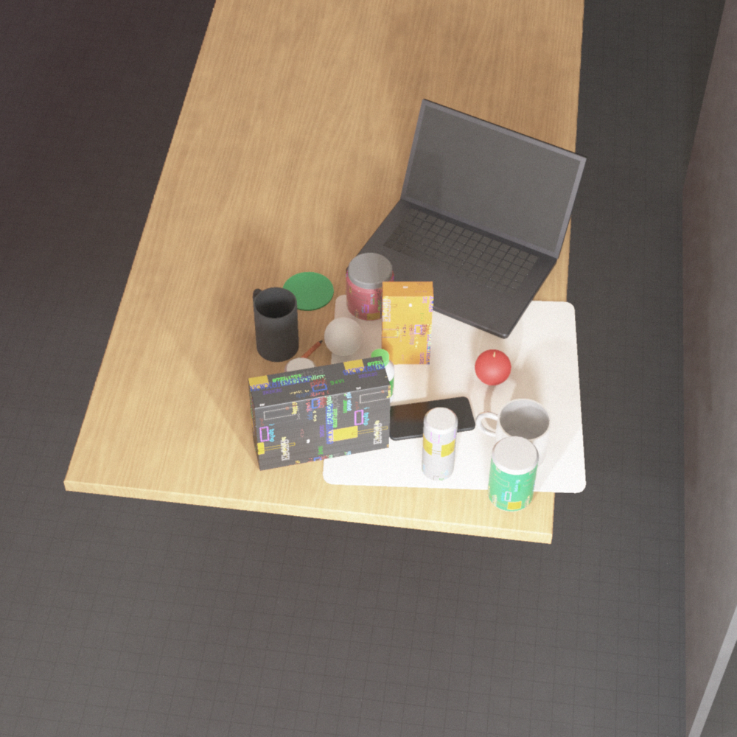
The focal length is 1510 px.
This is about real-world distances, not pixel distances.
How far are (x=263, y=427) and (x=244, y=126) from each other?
858 millimetres

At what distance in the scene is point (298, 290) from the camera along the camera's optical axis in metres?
2.724

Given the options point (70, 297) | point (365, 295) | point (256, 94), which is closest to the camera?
point (365, 295)

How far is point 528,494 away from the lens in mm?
2396

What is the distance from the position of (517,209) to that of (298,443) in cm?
65.2

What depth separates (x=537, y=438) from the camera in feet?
7.911

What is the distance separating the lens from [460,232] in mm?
2805

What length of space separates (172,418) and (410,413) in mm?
400

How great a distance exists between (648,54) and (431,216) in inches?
62.39

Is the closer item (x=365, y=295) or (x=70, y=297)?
(x=365, y=295)

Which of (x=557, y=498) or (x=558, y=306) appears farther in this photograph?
(x=557, y=498)

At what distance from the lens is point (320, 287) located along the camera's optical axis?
273.0 centimetres

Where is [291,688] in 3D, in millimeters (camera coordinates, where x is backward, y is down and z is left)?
(-2913, 617, 148)

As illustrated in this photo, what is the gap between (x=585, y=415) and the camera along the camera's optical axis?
10.978ft

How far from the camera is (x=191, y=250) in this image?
2793 millimetres

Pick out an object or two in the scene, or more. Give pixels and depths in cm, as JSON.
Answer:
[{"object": "mug", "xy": [276, 323], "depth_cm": 254.4}, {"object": "box", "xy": [407, 321], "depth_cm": 252.9}]

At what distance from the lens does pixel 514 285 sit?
2.719 meters

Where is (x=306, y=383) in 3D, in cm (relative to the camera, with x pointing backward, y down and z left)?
(-237.5, 2.4, 9.8)
